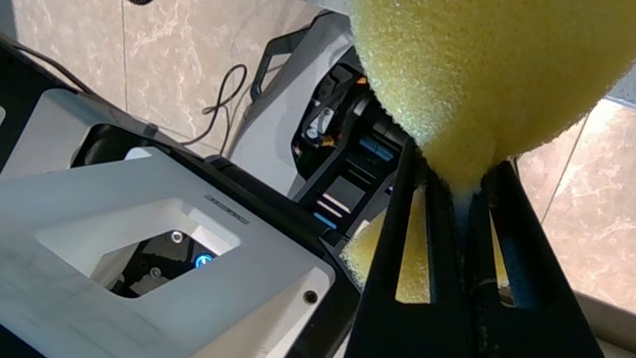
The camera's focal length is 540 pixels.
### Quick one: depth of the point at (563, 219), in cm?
The point at (563, 219) sits about 120.2cm away.

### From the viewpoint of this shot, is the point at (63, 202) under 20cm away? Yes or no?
No

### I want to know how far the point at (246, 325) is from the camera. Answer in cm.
I'd say 33.4cm.

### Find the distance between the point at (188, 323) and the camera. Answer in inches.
The depth is 11.2in.

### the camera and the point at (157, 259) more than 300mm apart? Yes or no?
Yes

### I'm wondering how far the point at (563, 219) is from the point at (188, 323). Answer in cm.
Roughly 111.7cm.

